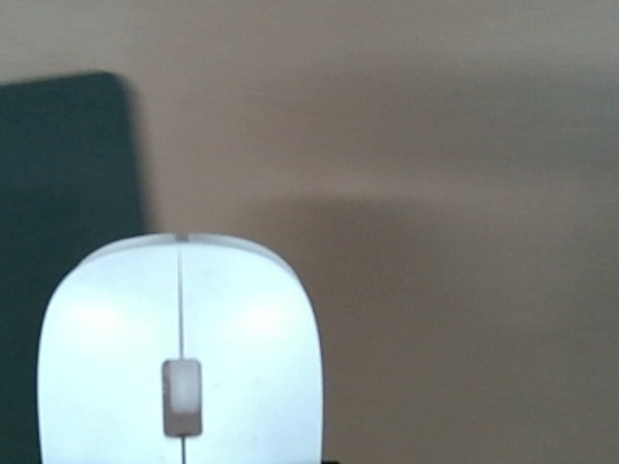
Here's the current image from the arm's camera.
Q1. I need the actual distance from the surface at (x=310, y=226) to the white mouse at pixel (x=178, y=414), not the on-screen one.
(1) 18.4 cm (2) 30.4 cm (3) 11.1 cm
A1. 3

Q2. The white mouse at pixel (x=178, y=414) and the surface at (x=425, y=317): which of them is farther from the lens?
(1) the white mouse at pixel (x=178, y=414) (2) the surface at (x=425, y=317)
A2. 2

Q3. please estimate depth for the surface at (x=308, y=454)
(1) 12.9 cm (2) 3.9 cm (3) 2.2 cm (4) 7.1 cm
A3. 1

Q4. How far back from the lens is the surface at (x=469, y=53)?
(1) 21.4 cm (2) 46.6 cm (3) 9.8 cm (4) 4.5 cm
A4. 1

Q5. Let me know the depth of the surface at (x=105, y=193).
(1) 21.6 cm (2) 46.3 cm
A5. 1

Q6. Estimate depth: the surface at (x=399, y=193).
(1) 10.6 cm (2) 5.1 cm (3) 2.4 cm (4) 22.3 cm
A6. 4

